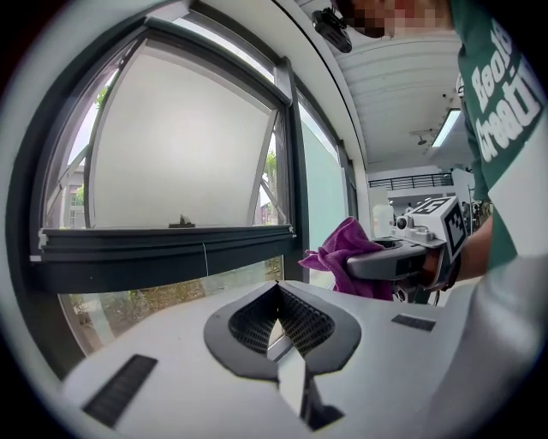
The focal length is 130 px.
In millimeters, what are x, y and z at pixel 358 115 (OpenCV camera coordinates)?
(1398, -1749, 1625)

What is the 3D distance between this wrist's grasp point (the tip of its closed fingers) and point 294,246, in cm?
52.6

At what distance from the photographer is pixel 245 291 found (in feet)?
0.285

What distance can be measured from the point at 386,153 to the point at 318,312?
4307 millimetres

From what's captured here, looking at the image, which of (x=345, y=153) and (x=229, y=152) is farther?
(x=345, y=153)

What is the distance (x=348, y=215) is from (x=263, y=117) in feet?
6.037

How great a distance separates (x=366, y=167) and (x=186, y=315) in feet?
15.366

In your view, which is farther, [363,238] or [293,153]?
[293,153]

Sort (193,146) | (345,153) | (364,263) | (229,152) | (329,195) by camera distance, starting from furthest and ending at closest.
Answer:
(345,153) > (329,195) > (229,152) > (193,146) > (364,263)

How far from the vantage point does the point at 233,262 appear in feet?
1.216

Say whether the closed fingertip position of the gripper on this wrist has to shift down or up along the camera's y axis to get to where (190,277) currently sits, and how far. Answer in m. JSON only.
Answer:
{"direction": "down", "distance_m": 0.094}

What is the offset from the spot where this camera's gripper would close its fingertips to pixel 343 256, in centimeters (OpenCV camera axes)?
(6.6, -1.1, 1.9)

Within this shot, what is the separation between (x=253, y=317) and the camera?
73 mm

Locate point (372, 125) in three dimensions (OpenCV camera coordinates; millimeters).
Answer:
(1818, -1757, 1796)

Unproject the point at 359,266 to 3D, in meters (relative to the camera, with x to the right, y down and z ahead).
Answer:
(0.088, 0.050, 0.118)

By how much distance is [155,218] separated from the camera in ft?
1.218

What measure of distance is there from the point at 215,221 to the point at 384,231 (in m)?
1.832

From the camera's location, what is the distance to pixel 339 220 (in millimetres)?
1632

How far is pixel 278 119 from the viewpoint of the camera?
2.130ft

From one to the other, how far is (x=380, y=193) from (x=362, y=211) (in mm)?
553

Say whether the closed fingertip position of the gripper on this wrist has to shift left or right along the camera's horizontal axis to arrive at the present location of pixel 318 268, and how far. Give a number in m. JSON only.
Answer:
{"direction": "right", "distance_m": 0.050}

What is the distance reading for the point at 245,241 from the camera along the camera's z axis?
1.302ft

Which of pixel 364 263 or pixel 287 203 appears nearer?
pixel 364 263

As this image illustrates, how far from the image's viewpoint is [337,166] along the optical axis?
1704 millimetres

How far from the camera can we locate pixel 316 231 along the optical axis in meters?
1.028

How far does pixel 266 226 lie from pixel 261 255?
4.15 inches

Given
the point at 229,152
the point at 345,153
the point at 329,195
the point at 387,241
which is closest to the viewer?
the point at 387,241
